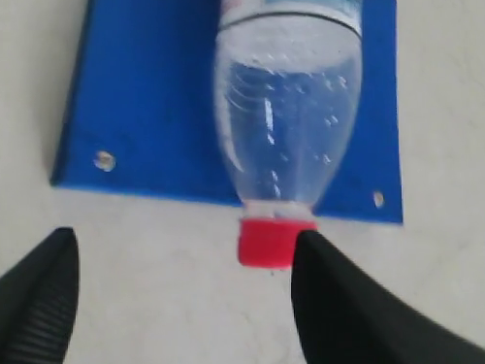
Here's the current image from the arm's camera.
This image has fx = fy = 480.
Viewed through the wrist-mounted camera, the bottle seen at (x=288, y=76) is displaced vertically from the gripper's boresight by 3 cm up.
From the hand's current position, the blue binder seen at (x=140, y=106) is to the left.
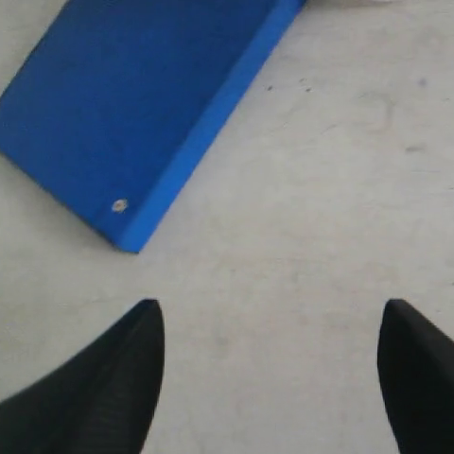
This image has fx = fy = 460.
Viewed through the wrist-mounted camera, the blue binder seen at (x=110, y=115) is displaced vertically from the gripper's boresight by 3 cm up.
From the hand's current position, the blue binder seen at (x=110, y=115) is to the left.
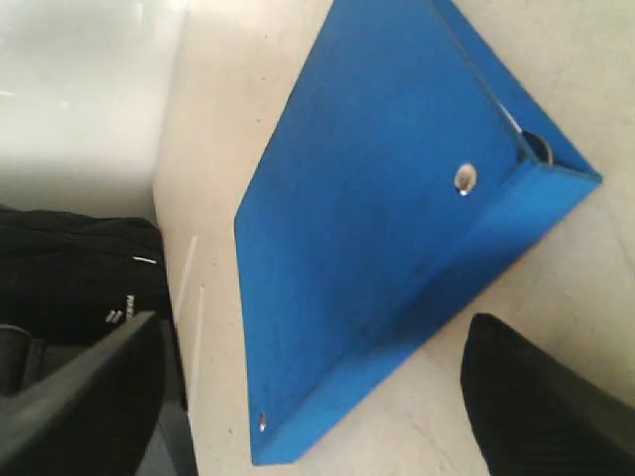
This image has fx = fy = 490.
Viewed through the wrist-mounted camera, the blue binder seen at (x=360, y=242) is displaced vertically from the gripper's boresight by 1 cm up.
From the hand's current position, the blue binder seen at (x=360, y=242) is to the right.
